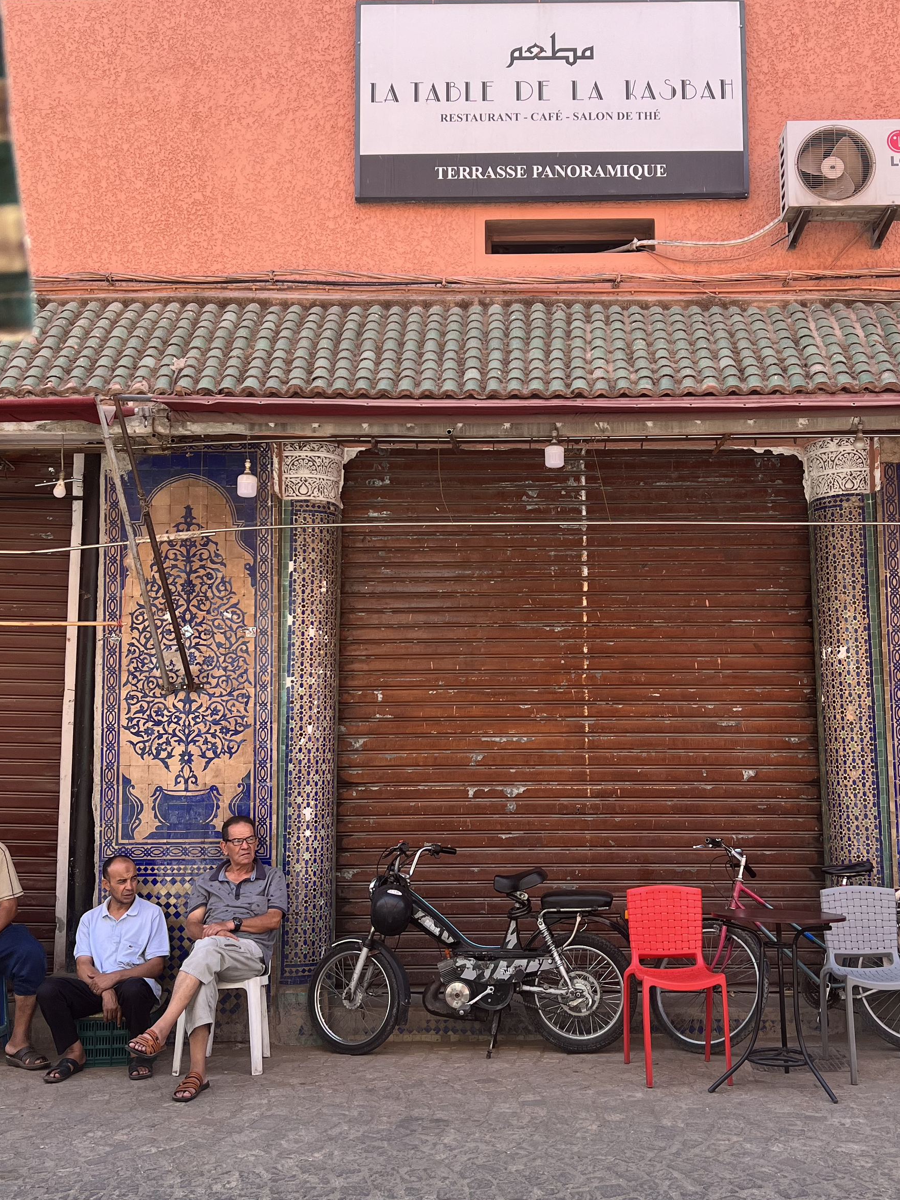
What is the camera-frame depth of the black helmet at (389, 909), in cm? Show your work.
Edge pixels: (390, 880), (390, 937)
Physical size across the view ≈ 34.3 cm
Size in pixels = 937 − 880 = 57 px
Focal length ≈ 1260 px
Depth = focal length × physical size ÷ size in pixels = 1260 × 34.3 ÷ 57 = 758.2 cm
